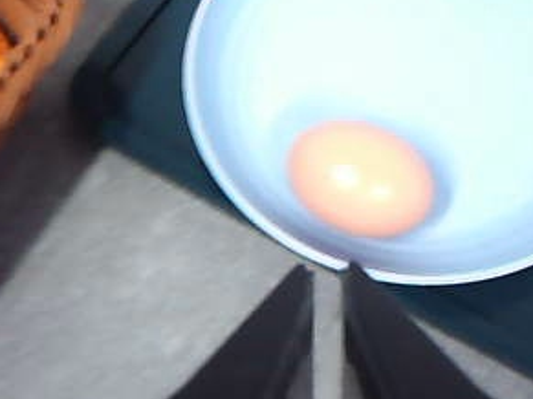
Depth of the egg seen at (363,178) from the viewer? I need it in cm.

30.9cm

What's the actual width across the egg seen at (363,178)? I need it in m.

0.058m

